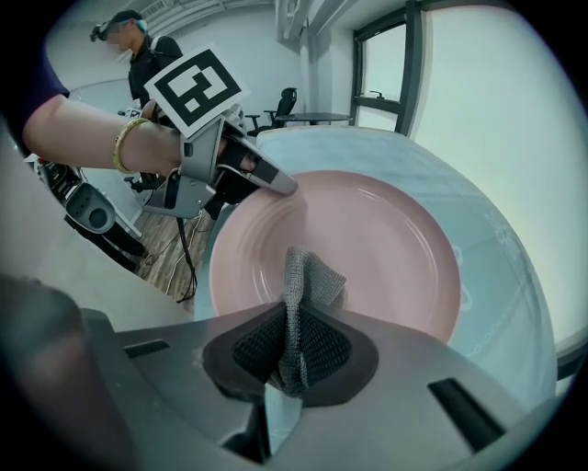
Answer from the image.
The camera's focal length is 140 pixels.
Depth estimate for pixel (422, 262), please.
approx. 125 mm
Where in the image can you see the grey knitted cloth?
(303, 281)
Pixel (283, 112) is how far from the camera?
approx. 1600 mm
